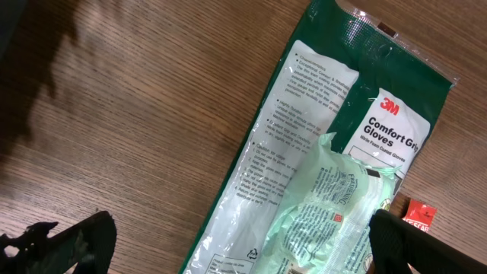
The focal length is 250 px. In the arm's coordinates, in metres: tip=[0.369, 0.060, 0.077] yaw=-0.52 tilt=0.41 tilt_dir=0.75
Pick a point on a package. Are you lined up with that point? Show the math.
Package: at (355, 87)
Where the gripper would land: (228, 175)
Gap right in the image ≈ 0.092 m
Gap up in the image ≈ 0.065 m
Image right, in the arm's axes = (cos(yaw), sin(yaw)) = (cos(-0.52), sin(-0.52)) = (0.868, -0.497)
Image up, in the arm's axes = (-sin(yaw), cos(yaw)) = (0.497, 0.868)
Move = gap right × image right + gap up × image up = 0.092 × (0.868, -0.497) + 0.065 × (0.497, 0.868) = (0.112, 0.011) m
Target = tip + move = (0.369, 0.060) + (0.112, 0.011) = (0.481, 0.071) m
Length of the move = √(0.112² + 0.011²) = 0.113 m
Lined up (within 0.02 m)? 0.113 ≥ 0.02, so no
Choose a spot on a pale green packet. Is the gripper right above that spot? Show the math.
Pale green packet: at (338, 189)
Where the gripper would land: (228, 175)
Gap right in the image ≈ 0.065 m
Gap up in the image ≈ -0.002 m
Image right, in the arm's axes = (cos(yaw), sin(yaw)) = (cos(-0.52), sin(-0.52)) = (0.868, -0.497)
Image up, in the arm's axes = (-sin(yaw), cos(yaw)) = (0.497, 0.868)
Move = gap right × image right + gap up × image up = 0.065 × (0.868, -0.497) + (-0.002) × (0.497, 0.868) = (0.055, -0.034) m
Target = tip + move = (0.369, 0.060) + (0.055, -0.034) = (0.424, 0.026) m
Length of the move = √(0.055² + (-0.034)²) = 0.065 m
Lined up (within 0.02 m)? 0.065 ≥ 0.02, so no
